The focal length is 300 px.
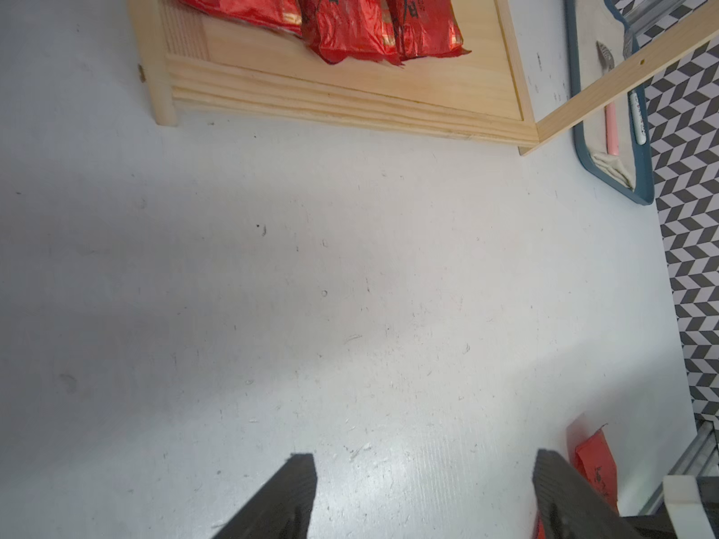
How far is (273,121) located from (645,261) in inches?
21.93

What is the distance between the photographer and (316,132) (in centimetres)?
21.4

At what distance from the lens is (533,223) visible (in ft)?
0.995

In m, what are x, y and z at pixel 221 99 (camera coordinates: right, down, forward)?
(-0.067, -0.080, 0.173)

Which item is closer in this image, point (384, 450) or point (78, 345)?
point (78, 345)

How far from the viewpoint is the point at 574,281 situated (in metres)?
0.320

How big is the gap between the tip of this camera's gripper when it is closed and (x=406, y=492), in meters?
0.135

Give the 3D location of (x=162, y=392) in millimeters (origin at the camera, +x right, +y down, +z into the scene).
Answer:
(-91, 55, 158)

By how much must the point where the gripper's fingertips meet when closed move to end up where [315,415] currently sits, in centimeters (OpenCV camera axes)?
(-4.1, 2.5, 9.1)

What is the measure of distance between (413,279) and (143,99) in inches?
7.02

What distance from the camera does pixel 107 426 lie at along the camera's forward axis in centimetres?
14.8

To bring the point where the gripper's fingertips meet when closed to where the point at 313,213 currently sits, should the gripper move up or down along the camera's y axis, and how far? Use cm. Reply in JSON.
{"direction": "up", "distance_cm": 8.9}

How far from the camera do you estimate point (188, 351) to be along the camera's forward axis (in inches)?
6.47

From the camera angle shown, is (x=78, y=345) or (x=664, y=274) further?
(x=664, y=274)

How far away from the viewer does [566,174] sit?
1.143 feet

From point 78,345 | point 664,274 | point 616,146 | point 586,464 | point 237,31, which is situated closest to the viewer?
point 78,345

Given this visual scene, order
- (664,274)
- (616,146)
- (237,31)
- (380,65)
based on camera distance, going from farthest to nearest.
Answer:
(664,274) → (616,146) → (380,65) → (237,31)

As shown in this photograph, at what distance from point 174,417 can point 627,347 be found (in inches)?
19.30

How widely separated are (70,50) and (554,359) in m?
0.394

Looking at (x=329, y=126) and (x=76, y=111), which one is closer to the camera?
(x=76, y=111)

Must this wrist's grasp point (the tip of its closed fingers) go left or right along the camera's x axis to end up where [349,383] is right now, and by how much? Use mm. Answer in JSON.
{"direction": "left", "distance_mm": 21}

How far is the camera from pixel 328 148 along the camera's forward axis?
0.710 feet

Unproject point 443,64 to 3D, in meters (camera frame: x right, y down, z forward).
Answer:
(0.071, -0.156, 0.247)

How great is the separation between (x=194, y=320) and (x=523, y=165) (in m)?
0.327

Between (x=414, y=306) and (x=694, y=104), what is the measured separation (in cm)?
67.6

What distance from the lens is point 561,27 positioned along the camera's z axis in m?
0.394

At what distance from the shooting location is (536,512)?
23.6cm
